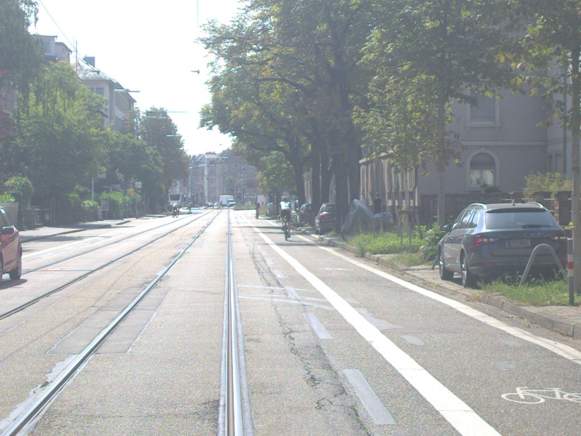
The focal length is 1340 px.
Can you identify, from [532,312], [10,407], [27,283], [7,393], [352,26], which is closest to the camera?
[10,407]

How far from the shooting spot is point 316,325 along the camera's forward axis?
645 inches

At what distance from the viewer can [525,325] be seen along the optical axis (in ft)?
56.5

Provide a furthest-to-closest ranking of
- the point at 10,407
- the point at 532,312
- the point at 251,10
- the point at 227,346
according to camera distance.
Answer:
the point at 251,10 → the point at 532,312 → the point at 227,346 → the point at 10,407

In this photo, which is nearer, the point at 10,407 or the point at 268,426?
the point at 268,426

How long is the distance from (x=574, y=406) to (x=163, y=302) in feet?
37.3

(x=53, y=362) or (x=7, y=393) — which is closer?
(x=7, y=393)

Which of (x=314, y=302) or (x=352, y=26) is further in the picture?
(x=352, y=26)

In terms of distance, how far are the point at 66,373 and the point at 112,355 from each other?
1358 mm

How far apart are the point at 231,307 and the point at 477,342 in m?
5.33

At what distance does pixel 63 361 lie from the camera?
41.8ft

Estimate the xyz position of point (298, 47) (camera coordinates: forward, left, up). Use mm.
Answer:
(50824, -324, 6414)

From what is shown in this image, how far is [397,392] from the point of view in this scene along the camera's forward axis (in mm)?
10610

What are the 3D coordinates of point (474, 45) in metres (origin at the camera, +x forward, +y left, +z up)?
(30.54, -4.17, 3.88)

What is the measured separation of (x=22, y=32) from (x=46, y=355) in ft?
183

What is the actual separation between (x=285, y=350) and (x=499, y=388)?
3.29 metres

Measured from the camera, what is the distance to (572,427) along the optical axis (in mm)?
9050

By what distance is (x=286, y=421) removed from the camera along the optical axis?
367 inches

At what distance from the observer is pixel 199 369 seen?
39.7ft

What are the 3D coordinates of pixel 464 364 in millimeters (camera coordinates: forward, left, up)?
(12626, -1632, -1365)

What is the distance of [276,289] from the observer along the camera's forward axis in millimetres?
23623

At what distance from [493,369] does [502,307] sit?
7.85 meters

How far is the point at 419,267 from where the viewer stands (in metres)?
30.9
